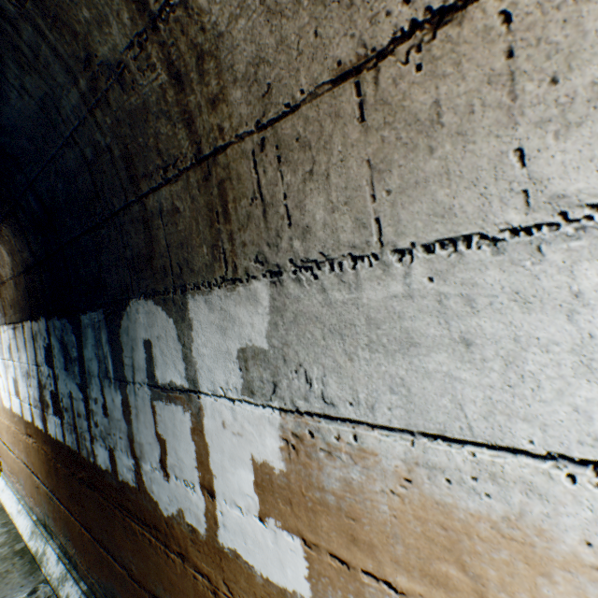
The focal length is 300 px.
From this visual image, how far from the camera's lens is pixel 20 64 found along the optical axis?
1021mm

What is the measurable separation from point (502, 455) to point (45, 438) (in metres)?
2.92

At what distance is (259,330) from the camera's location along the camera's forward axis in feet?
2.51

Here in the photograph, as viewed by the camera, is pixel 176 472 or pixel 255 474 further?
pixel 176 472

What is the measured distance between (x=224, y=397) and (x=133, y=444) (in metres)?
0.73

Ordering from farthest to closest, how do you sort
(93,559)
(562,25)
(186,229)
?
(93,559) → (186,229) → (562,25)

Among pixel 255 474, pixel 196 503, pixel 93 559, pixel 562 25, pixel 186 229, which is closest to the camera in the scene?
pixel 562 25

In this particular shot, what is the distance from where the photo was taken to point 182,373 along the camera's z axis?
100 cm

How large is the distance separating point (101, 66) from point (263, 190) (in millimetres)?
691

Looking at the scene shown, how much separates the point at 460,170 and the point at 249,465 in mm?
862

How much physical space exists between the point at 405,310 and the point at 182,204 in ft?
2.34

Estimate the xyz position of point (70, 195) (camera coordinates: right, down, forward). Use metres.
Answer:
(-1.01, -0.45, 1.32)

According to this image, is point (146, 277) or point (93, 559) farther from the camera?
point (93, 559)

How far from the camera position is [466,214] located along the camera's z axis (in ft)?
1.53

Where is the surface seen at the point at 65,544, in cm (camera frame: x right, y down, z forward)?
(-168, 177, 216)

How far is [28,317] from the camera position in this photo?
2168mm

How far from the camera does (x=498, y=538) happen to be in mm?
484

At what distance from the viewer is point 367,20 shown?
0.50m

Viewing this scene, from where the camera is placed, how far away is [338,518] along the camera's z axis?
26.5 inches

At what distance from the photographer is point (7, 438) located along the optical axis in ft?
10.6

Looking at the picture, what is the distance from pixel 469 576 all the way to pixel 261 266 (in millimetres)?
715

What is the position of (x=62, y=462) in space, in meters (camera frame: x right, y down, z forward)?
(-1.59, 1.10, 2.01)

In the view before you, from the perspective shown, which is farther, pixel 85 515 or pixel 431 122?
pixel 85 515
